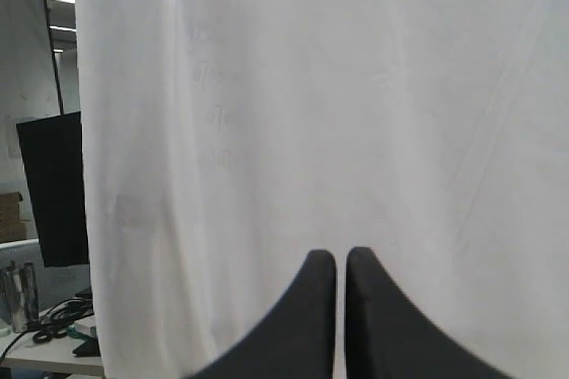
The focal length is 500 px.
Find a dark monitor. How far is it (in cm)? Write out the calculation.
Location: (51, 190)
Endpoints: (47, 118), (73, 264)
Apparent span = sqrt((73 - 47)**2 + (264 - 118)**2) = 148 px
Actual span ~ 38.2 cm
Depth = focal length * actual span / apparent span = 500 * 38.2 / 148 = 129.1 cm
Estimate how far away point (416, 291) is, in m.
0.725
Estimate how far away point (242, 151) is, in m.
0.792
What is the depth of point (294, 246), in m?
0.780
